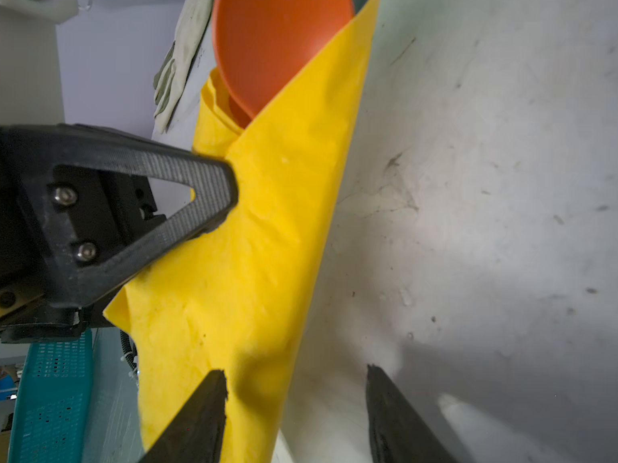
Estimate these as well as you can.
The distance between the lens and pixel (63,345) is 522 millimeters.
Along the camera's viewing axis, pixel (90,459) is 459 millimeters out.
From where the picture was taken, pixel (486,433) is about 84 millimeters away.
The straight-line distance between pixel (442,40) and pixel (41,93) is 166 millimeters.
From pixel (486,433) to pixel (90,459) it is 664 millimeters.
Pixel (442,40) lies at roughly 108 millimeters from the camera.
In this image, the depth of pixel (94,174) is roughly 104 millimeters.
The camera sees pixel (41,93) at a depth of 106 millimeters.
